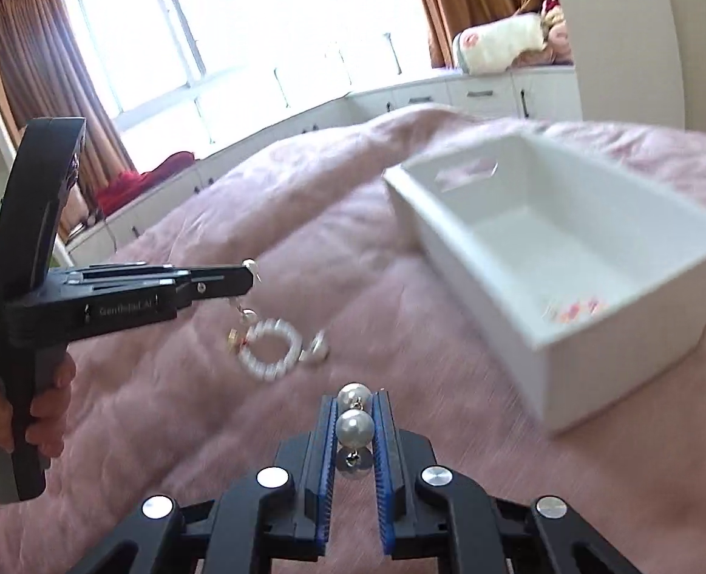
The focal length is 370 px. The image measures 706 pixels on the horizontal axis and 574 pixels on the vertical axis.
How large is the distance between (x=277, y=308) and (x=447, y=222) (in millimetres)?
211

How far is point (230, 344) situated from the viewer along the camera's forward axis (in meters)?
0.37

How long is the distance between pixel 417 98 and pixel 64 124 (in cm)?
201.3

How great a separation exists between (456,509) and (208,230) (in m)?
0.80

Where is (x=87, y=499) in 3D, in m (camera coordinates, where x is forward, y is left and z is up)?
(0.252, 0.264, -0.203)

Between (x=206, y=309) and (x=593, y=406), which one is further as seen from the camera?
(x=206, y=309)

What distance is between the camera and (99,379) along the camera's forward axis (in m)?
0.39

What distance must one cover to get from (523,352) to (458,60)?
5.715 ft

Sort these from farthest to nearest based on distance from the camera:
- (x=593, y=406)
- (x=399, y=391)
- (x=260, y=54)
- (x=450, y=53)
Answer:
(x=260, y=54), (x=450, y=53), (x=399, y=391), (x=593, y=406)

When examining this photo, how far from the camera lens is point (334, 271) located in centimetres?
41.8

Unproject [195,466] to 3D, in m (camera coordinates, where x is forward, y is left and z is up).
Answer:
(0.268, 0.134, -0.150)

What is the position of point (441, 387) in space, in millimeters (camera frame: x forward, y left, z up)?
(263, -66, -74)

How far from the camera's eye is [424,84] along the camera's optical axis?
1.74m

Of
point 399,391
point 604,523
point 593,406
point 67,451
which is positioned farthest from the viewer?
point 67,451

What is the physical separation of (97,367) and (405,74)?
8.128ft

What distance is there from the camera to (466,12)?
64.88 inches

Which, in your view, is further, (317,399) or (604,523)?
(317,399)

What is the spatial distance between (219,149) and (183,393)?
1.65 meters

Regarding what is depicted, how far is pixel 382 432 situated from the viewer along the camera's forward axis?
3.69 inches

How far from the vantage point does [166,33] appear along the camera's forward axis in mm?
1804

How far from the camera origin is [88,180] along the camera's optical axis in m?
1.52

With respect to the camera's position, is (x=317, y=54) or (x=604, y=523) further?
(x=317, y=54)

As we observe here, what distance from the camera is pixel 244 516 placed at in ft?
0.19
